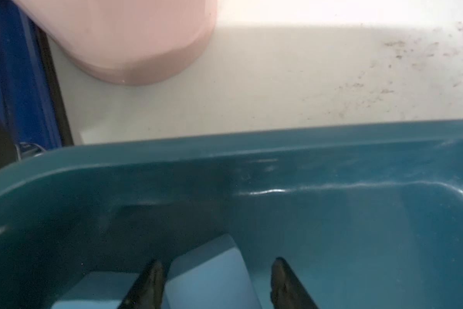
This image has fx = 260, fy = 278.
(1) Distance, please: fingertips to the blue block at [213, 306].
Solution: 1.1 cm
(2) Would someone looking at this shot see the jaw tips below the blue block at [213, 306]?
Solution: no
